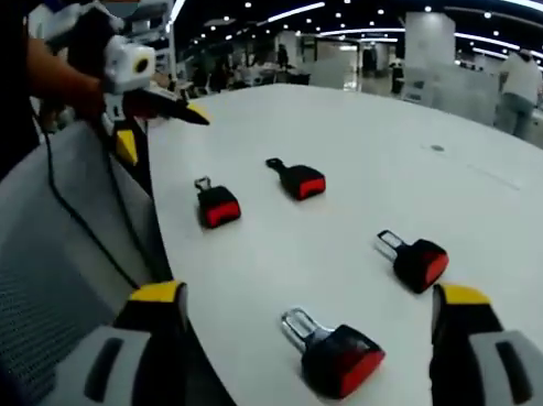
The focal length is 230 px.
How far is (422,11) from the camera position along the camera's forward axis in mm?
2855

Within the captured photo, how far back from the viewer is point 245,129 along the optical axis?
0.691 meters

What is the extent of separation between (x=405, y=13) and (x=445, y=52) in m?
1.307

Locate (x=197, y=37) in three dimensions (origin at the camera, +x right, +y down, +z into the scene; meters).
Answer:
(-2.052, -4.160, 4.692)

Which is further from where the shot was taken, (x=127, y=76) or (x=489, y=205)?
(x=489, y=205)

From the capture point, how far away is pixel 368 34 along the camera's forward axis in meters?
4.393

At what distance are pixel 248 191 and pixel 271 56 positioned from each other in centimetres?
618.3

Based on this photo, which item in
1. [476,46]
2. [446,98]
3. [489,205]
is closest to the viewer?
[489,205]

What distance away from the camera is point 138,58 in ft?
0.778

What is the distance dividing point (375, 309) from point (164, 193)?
385mm

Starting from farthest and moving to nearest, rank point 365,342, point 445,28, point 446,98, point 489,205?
point 445,28
point 446,98
point 489,205
point 365,342

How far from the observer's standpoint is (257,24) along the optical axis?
15.571 ft

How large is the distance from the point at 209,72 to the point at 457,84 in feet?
18.439

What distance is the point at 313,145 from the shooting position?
1.742 feet

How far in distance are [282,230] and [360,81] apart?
239.28 inches

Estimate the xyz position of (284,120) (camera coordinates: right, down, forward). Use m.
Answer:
(0.041, -0.276, 0.748)

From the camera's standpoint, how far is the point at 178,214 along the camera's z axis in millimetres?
346

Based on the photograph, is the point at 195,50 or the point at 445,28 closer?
the point at 445,28

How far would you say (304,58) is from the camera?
5099 millimetres

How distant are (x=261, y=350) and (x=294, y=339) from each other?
0.098 feet

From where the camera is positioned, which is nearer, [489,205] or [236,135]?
[489,205]

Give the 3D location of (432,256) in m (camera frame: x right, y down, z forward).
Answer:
(0.155, 0.057, 0.185)

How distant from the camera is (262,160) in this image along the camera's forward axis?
481 mm
